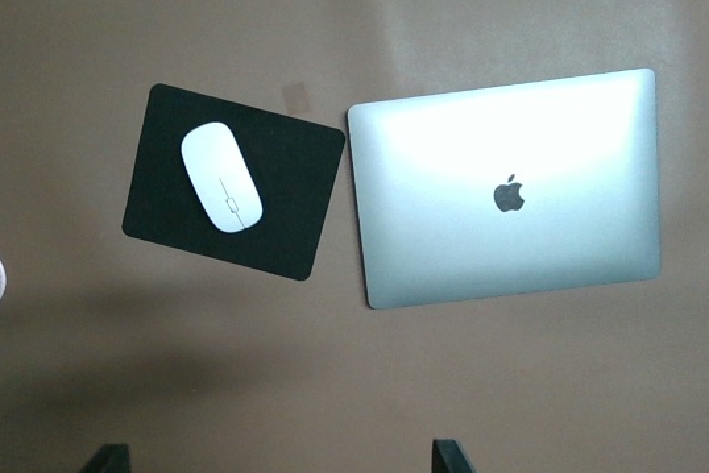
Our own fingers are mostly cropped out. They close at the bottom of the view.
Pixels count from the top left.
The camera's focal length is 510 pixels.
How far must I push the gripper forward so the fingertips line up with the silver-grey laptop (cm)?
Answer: 35.9
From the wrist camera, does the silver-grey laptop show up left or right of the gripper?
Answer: right
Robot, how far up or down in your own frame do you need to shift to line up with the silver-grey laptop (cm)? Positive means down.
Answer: -10.3
